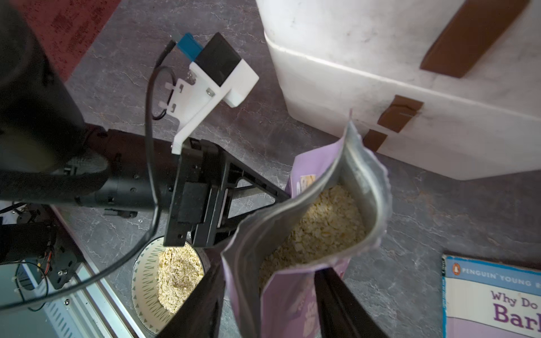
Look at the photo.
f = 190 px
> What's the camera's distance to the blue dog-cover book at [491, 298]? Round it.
21 centimeters
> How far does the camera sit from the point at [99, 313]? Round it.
34 centimeters
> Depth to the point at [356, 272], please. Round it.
26 centimeters
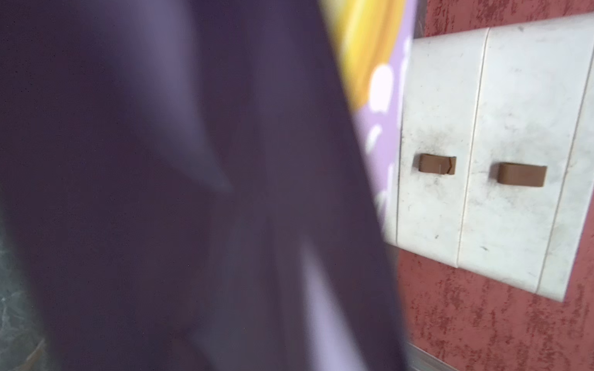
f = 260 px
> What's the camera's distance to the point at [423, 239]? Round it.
36 centimeters
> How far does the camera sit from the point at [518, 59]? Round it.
24 centimeters
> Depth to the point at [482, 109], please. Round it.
27 centimeters
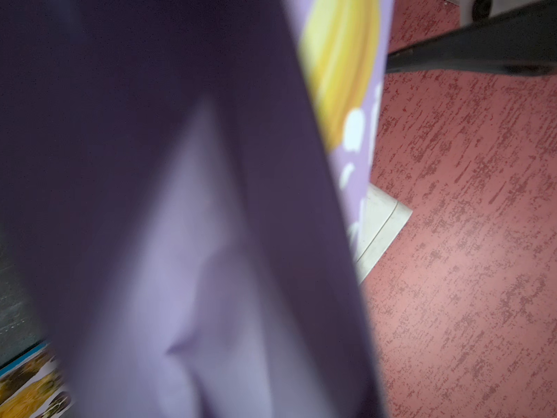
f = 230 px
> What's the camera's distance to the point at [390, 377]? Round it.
60 centimeters
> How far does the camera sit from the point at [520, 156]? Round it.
56 centimeters
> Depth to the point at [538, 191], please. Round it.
55 centimeters
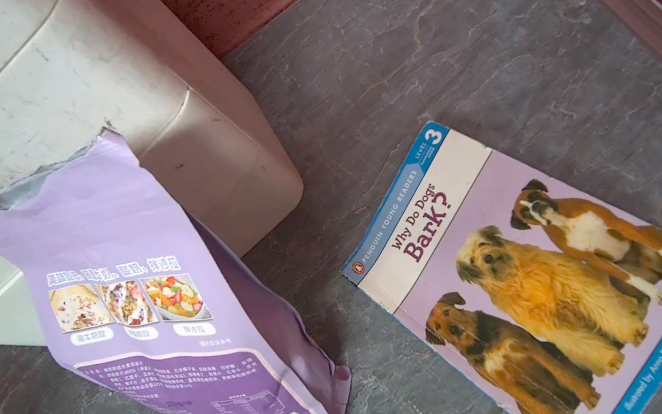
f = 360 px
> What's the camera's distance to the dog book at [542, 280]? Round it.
24 centimeters
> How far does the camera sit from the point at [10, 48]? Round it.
20 centimeters
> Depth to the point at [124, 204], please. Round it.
19 centimeters
